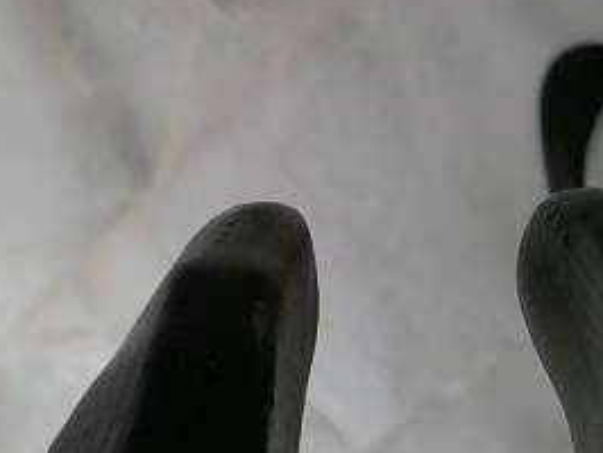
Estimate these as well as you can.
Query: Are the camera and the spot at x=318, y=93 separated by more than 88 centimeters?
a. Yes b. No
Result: b.
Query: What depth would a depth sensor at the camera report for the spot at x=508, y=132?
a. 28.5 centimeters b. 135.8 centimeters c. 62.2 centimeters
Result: c.
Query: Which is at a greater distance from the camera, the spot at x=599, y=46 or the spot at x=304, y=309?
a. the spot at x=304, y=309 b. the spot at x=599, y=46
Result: b.
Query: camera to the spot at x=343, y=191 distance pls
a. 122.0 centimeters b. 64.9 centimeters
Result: b.
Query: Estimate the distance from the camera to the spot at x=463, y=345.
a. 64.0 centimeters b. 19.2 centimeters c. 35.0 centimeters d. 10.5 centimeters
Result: a.
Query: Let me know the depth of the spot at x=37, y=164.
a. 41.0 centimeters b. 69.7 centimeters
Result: b.
